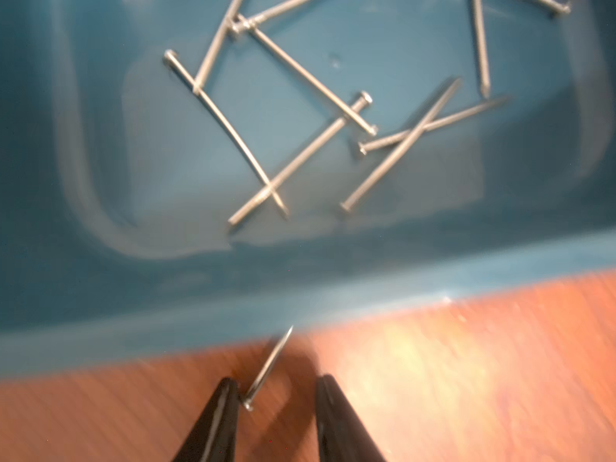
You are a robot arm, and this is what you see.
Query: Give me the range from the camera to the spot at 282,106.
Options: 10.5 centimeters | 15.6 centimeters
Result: 10.5 centimeters
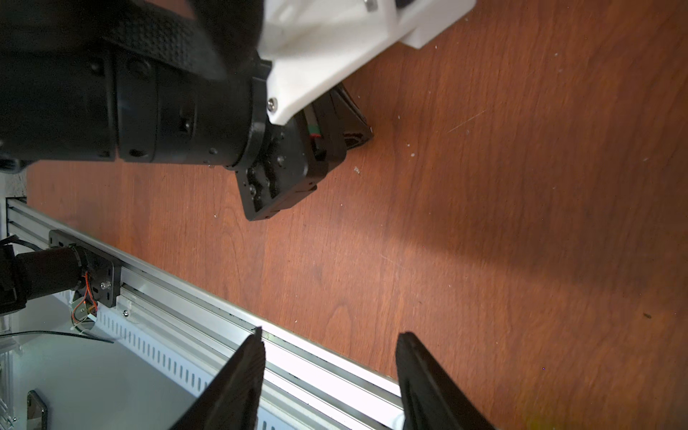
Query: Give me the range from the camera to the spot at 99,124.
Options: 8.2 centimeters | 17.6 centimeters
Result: 8.2 centimeters
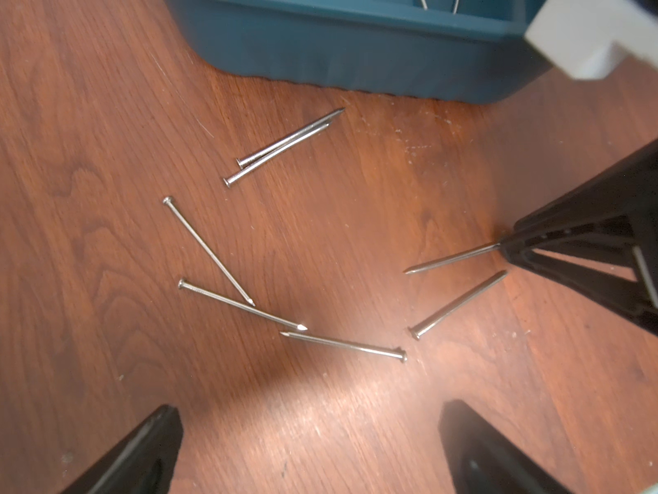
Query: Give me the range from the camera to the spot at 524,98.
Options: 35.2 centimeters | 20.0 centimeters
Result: 20.0 centimeters
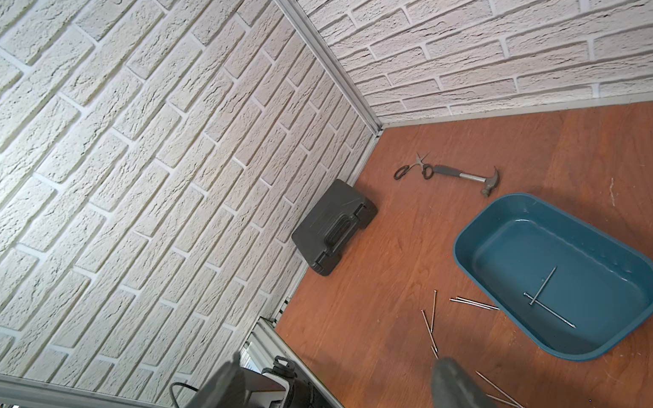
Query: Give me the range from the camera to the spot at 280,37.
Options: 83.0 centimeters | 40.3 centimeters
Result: 83.0 centimeters
